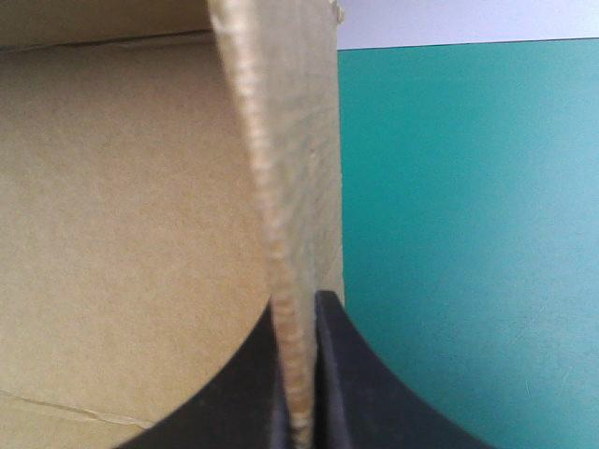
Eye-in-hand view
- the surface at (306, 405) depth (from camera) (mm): 89
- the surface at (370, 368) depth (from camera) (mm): 83
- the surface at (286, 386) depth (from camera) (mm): 79
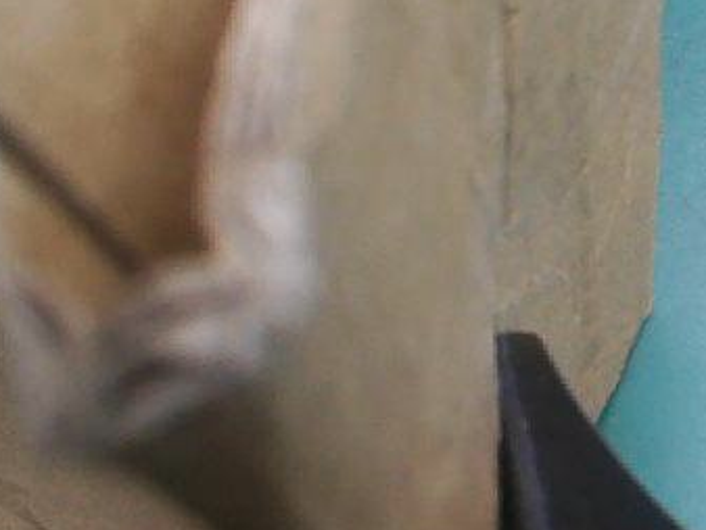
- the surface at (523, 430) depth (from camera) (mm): 96
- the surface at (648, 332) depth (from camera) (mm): 221
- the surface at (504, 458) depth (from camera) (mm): 94
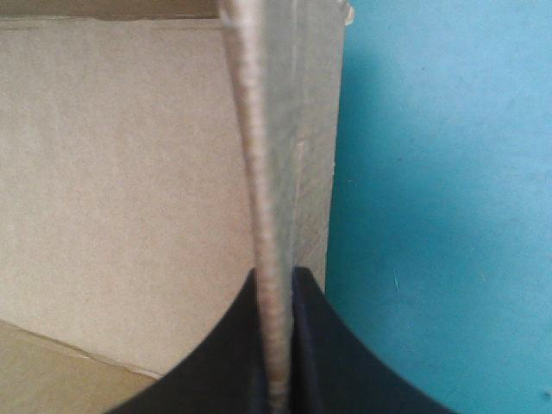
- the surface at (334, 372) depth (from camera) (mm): 71
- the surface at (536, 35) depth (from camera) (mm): 163
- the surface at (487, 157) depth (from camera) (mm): 177
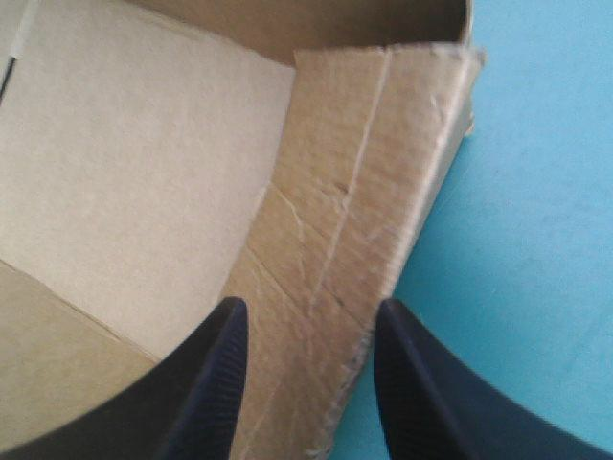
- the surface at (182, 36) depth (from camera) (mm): 275
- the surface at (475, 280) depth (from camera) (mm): 225
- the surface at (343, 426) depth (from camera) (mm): 242
